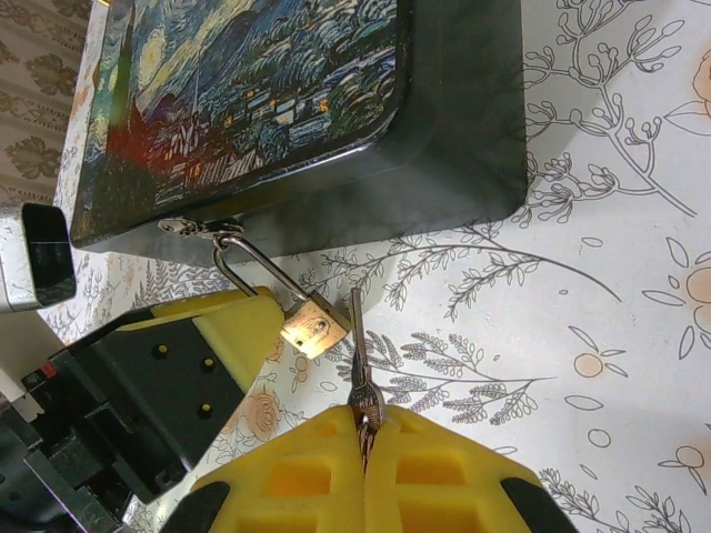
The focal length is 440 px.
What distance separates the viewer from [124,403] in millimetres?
155

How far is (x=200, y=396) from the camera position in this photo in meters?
0.161

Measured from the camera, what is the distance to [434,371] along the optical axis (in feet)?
0.589

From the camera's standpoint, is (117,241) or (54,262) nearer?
(54,262)

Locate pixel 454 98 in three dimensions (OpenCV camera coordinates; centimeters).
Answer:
(2.7, -4.7, 12.1)

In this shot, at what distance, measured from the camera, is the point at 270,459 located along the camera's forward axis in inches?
2.80

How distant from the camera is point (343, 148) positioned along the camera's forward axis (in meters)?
0.111

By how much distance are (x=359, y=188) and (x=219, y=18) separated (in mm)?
99

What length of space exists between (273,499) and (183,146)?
15.1 centimetres

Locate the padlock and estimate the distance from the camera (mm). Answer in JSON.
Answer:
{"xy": [313, 325], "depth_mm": 204}

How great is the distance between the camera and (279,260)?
259 mm

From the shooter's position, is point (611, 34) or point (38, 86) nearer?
point (611, 34)

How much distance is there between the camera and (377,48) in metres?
0.109

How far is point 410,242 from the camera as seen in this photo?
0.198 metres

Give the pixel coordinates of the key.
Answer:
(358, 358)

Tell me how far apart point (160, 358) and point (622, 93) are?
0.188 m

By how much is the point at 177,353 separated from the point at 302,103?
99mm

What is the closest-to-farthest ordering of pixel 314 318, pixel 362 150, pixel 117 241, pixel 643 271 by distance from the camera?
1. pixel 362 150
2. pixel 643 271
3. pixel 314 318
4. pixel 117 241

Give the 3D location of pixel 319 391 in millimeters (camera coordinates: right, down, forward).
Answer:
(-20, 64, 220)
